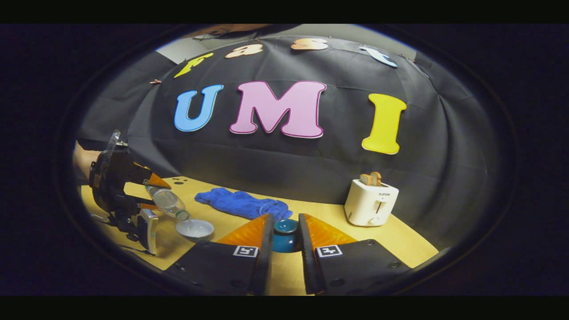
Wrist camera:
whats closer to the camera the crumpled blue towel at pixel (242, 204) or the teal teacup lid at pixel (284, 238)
teal teacup lid
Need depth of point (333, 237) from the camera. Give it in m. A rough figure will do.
0.09
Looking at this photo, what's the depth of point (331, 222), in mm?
412
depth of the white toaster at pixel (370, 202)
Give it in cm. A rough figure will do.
33
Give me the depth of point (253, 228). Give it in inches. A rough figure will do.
4
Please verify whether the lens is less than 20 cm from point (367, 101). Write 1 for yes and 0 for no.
0
